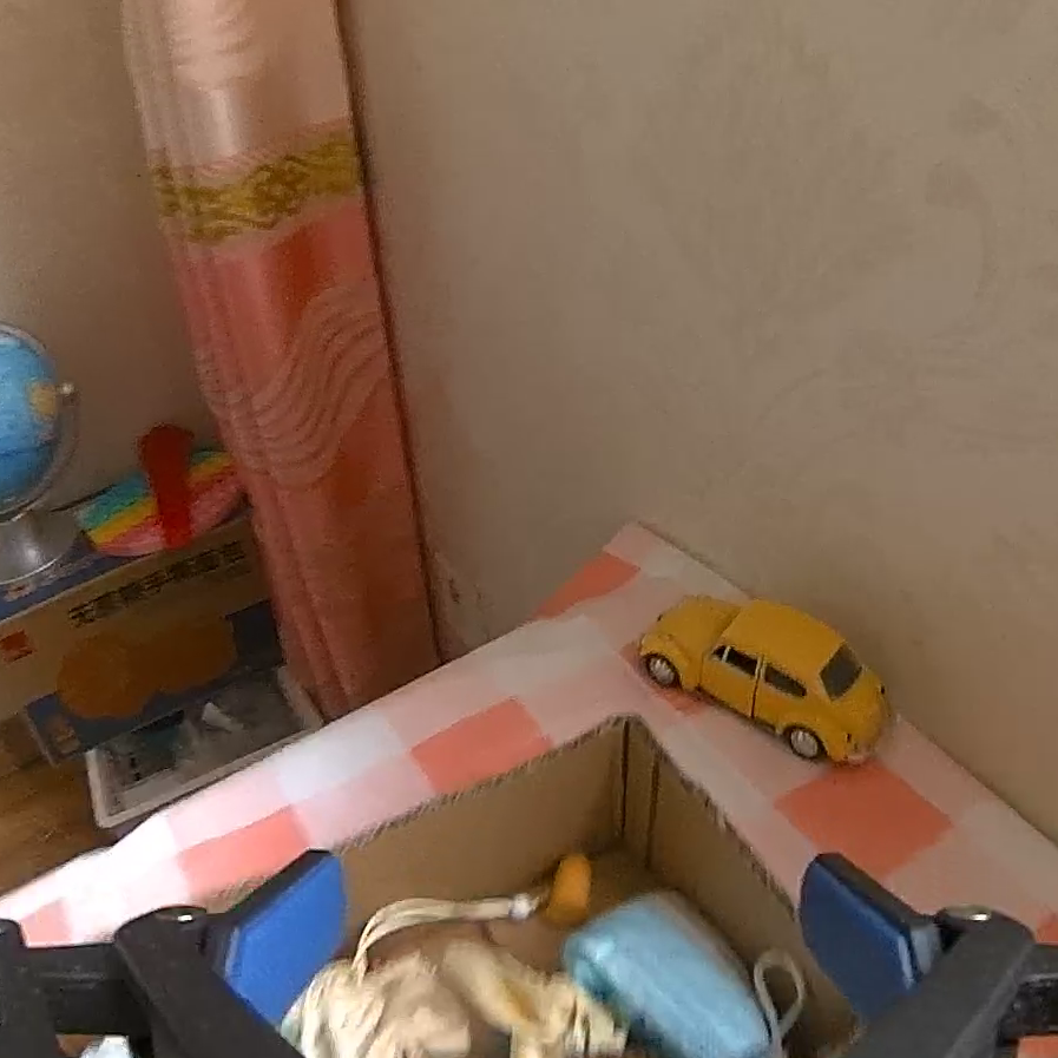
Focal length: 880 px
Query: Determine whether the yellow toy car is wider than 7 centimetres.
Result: nope
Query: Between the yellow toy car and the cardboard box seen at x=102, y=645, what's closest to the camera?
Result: That would be the yellow toy car.
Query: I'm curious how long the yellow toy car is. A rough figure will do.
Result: Looks like 11 centimetres.
